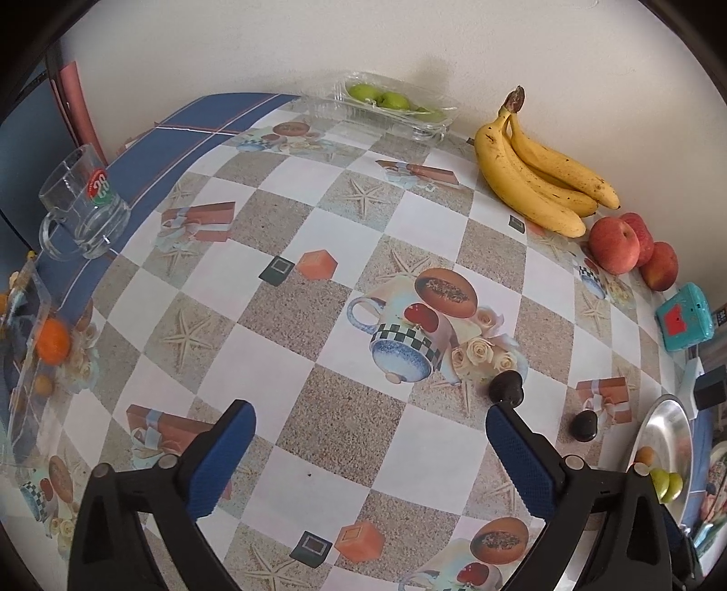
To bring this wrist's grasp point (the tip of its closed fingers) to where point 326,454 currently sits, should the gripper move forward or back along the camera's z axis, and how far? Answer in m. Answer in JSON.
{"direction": "forward", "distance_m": 0.029}

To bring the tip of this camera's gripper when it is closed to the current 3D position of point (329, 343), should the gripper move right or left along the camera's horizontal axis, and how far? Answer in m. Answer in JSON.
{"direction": "left", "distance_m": 0.026}

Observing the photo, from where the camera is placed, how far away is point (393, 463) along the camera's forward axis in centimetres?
16.1

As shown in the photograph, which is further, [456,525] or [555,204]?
[555,204]

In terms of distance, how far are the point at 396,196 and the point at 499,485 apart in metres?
0.262

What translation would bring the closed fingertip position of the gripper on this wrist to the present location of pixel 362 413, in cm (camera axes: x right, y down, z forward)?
(-0.3, 2.5, 4.3)

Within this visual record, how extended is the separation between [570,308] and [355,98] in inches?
15.11

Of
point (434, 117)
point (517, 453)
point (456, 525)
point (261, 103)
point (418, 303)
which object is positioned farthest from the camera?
point (261, 103)

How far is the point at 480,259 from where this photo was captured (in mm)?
229

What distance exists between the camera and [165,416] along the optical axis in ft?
0.502

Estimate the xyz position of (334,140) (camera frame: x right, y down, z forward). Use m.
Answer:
(-0.041, -0.220, 0.289)

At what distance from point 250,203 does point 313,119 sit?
7.53 inches

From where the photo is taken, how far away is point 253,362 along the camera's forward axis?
0.179m

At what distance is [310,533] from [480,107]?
0.501m

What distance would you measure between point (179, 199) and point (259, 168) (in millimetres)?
96

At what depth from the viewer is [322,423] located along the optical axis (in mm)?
168

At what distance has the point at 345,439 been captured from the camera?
16.5 centimetres

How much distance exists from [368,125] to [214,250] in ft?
0.853

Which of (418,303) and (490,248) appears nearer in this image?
(418,303)

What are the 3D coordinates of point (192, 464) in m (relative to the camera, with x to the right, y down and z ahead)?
(-0.051, 0.042, 0.062)

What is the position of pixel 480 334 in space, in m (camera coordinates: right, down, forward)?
(0.086, 0.011, 0.203)

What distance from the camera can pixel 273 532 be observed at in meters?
0.133

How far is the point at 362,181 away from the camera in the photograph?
0.252 meters

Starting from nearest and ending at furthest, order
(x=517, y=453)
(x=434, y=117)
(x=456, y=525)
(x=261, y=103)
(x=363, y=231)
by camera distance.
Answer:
1. (x=517, y=453)
2. (x=456, y=525)
3. (x=363, y=231)
4. (x=434, y=117)
5. (x=261, y=103)

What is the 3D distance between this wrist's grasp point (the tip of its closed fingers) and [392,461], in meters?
0.065

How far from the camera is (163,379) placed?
0.537 ft

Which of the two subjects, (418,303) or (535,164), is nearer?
(418,303)
